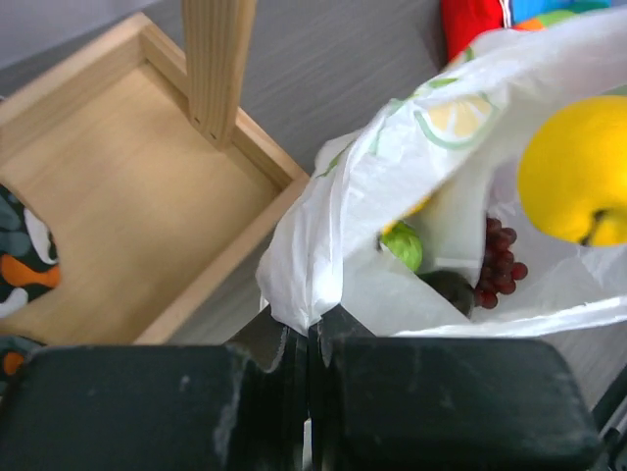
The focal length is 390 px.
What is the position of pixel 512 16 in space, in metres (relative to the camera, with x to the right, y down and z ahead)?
(0.260, -0.289, 0.498)

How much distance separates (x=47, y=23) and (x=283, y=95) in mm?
236

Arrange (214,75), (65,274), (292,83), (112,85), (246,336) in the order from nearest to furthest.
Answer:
1. (246,336)
2. (214,75)
3. (65,274)
4. (112,85)
5. (292,83)

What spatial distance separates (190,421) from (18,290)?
37.2 centimetres

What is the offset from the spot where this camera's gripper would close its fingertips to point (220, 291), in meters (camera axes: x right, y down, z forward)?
(-0.090, 0.036, 0.236)

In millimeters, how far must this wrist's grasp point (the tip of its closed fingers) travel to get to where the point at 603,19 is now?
202

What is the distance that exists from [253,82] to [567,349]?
50.5 centimetres

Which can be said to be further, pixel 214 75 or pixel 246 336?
pixel 214 75

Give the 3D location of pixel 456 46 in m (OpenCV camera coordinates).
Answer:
(0.178, -0.239, 0.479)

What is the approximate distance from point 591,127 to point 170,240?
13.40 inches

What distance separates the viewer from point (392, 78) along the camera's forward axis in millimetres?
485

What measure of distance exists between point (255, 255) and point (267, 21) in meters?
0.28

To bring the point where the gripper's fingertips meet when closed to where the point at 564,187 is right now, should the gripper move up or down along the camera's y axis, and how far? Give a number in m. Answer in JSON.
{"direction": "up", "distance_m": 0.042}

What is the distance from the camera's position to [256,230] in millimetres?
354

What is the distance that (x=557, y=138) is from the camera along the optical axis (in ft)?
0.62

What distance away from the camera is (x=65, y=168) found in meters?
0.36

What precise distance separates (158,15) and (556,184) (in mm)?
431

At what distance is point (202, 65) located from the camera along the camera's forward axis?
28.1cm

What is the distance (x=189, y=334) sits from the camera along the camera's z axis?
37.0 cm

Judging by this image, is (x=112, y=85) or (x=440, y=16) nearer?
(x=112, y=85)

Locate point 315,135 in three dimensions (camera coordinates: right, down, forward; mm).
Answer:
(2, -117, 444)

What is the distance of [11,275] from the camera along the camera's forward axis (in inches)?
12.21

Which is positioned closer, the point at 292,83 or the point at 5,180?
the point at 5,180

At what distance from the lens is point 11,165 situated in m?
0.35

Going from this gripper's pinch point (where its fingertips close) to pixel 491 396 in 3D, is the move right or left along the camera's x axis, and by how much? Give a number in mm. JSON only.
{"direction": "right", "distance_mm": 18}

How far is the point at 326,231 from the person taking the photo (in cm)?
10.3

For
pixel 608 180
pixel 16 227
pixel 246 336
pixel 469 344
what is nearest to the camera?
pixel 469 344
